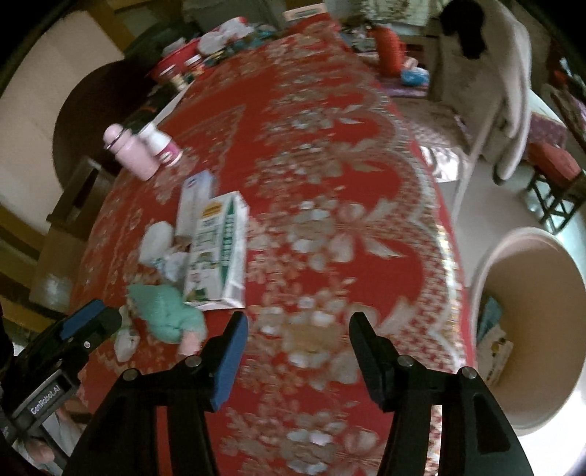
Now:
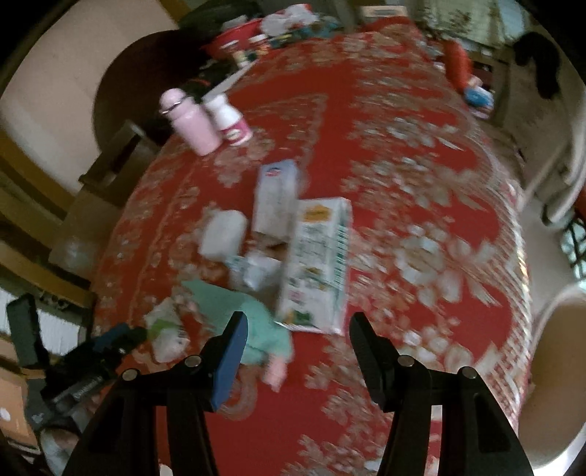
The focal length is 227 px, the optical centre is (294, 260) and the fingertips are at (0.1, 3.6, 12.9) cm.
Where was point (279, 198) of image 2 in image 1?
[193, 204]
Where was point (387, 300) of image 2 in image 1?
[280, 271]
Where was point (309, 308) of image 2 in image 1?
[204, 285]
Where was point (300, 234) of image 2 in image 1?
[199, 229]
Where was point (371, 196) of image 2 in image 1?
[268, 185]
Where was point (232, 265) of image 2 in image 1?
[157, 264]
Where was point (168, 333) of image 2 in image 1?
[122, 334]
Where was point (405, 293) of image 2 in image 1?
[296, 262]
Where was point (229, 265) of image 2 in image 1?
[155, 265]
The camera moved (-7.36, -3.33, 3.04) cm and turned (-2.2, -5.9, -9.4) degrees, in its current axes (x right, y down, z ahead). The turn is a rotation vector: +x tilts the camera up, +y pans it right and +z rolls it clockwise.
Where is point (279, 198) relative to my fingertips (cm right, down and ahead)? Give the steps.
Match in image 1: (193, 204)
Lens distortion: too large to triangulate
Depth: about 25.2 cm
Right of the camera: about -1.8 cm
Down from the camera: about -7.1 cm
Offset = (right, down, depth) - fingertips = (-1.8, -7.1, 25.2) - (0.1, 3.6, 12.9) = (-1.9, -10.7, 12.3) cm
Between the fingers? no
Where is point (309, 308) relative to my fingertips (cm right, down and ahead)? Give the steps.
Match in image 1: (204, 285)
Lens distortion: too large to triangulate
Depth: about 16.6 cm
Right of the camera = (x - centre x) * depth / focal length = (309 - 294) * 16.6 / 227 = 1.1 cm
Down from the camera = (y - centre y) * depth / focal length = (308 - 260) * 16.6 / 227 = 3.5 cm
Offset = (right, down, depth) - fingertips = (1.1, 3.5, 16.6) - (0.1, 3.6, 12.9) = (1.0, -0.1, 3.7) cm
Between the fingers? no
